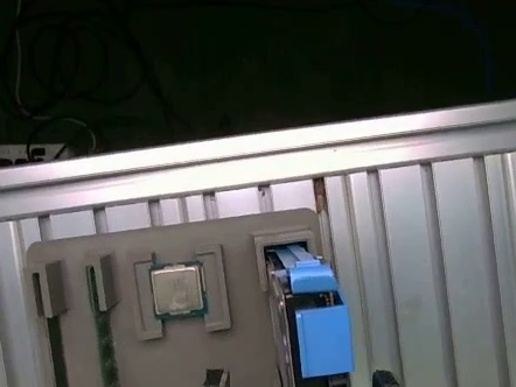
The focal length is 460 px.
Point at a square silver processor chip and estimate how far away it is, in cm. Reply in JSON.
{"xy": [175, 285], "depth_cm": 31.3}
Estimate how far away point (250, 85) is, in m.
1.147
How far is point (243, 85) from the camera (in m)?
1.146
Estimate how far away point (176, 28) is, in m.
1.137
